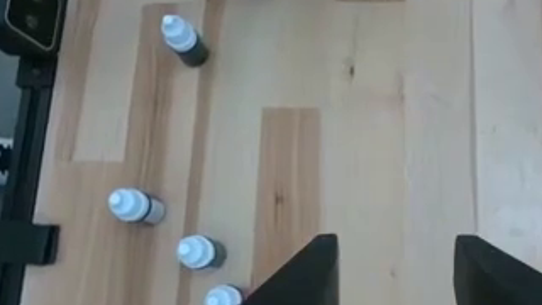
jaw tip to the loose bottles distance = 23.3 centimeters
